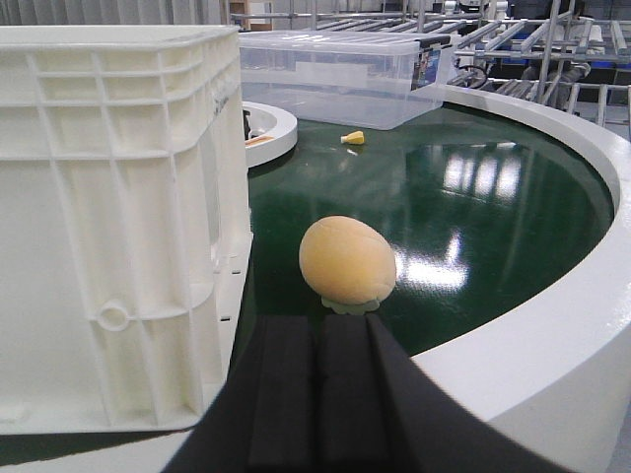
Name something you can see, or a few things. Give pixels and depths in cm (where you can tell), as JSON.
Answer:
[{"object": "clear plastic bin", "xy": [335, 74]}, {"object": "small yellow scrap", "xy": [354, 138], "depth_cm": 94.4}]

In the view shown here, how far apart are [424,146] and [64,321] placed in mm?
735

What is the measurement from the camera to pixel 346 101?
1106 mm

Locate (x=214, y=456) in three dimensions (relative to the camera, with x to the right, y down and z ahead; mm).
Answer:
(-14, 34, 70)

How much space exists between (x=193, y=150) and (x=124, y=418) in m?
0.169

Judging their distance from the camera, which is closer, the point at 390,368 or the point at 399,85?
the point at 390,368

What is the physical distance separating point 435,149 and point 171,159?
69.7 centimetres

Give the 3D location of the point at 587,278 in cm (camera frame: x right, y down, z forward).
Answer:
(19.3, 4.1, 34.8)

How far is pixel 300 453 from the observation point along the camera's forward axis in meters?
0.071

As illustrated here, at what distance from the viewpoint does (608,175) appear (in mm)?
656

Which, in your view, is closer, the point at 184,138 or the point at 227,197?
the point at 184,138

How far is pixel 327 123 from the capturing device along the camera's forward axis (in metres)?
1.117

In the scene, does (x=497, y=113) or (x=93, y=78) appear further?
(x=497, y=113)

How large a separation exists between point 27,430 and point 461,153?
2.424 feet

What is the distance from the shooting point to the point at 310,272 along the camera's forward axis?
1.314 ft

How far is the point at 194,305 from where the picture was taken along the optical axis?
28.0 cm

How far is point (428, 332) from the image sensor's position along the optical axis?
1.244ft

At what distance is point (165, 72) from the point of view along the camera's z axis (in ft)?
0.769
